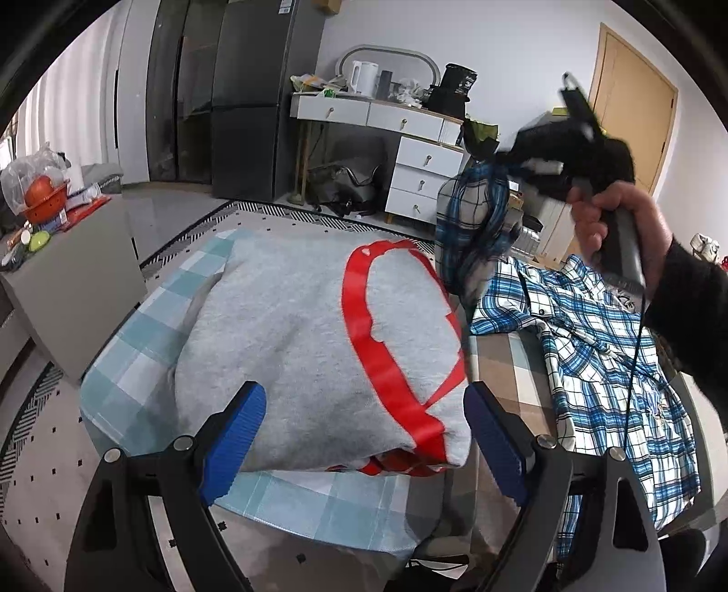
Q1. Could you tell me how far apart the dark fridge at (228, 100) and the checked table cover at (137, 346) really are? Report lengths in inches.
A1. 58.7 inches

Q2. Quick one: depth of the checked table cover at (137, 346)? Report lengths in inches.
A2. 12.3 inches

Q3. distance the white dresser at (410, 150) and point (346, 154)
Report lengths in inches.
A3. 20.2 inches

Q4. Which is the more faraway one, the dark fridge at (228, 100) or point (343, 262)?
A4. the dark fridge at (228, 100)

